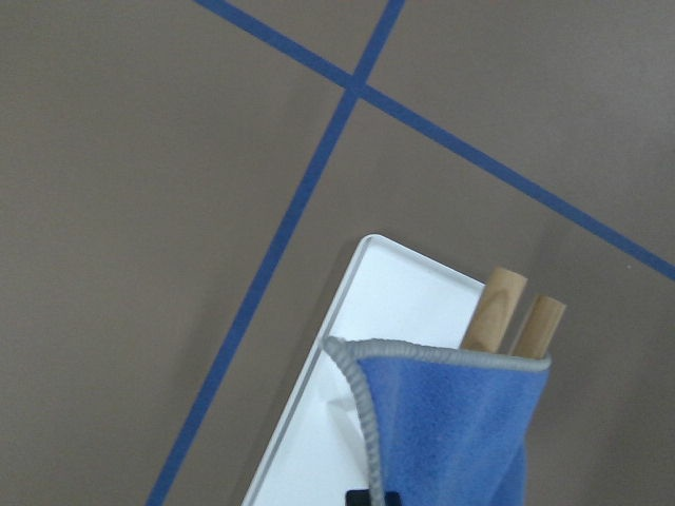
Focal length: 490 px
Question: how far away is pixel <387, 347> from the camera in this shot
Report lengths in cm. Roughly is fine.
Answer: 17 cm.

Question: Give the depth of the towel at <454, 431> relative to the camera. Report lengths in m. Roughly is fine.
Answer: 0.18 m.

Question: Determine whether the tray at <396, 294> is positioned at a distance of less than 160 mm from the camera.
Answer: No.

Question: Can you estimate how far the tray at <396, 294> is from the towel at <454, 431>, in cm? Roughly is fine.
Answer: 16 cm.

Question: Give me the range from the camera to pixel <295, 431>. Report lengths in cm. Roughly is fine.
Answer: 33 cm.

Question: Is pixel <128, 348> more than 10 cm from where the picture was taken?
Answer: Yes.

